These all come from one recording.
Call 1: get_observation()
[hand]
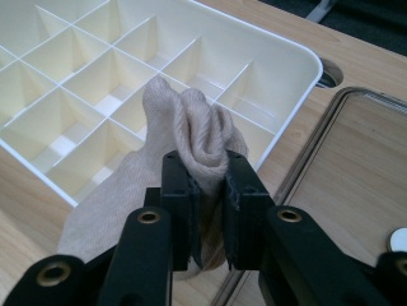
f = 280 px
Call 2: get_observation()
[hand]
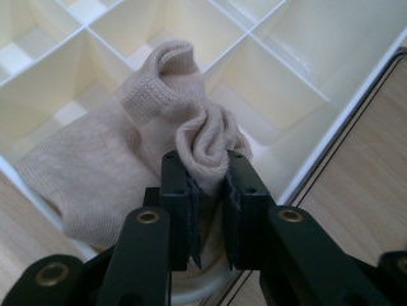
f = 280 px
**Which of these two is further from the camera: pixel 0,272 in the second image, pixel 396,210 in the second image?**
pixel 396,210 in the second image

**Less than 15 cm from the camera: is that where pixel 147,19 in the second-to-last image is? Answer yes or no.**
no

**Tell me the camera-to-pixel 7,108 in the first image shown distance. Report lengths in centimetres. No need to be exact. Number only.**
25

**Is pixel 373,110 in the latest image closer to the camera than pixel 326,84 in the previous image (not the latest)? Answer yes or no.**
yes

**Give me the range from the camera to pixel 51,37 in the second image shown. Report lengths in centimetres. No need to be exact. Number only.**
17

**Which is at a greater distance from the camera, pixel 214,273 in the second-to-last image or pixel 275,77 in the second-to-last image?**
pixel 275,77 in the second-to-last image

